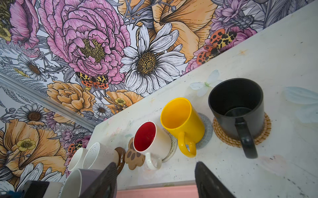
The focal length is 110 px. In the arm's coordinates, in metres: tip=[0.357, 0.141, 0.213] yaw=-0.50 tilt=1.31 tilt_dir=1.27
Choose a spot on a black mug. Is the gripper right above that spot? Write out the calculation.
Black mug: at (237, 96)
Where the gripper would land: (219, 197)
Gap right in the image ≈ 0.110 m
Gap up in the image ≈ 0.145 m
Image right, in the arm's axes = (cos(yaw), sin(yaw)) = (cos(-0.50), sin(-0.50)) = (0.878, -0.479)
Image up, in the arm's axes = (-sin(yaw), cos(yaw)) = (0.479, 0.878)
Move = gap right * image right + gap up * image up = 0.110 * (0.878, -0.479) + 0.145 * (0.479, 0.878) = (0.166, 0.075) m
Goal = tip + move = (0.357, 0.141) + (0.166, 0.075) = (0.523, 0.216) m
Length of the move = sqrt(0.166^2 + 0.075^2) = 0.182 m
Lined up (within 0.02 m)? 0.182 >= 0.02, so no
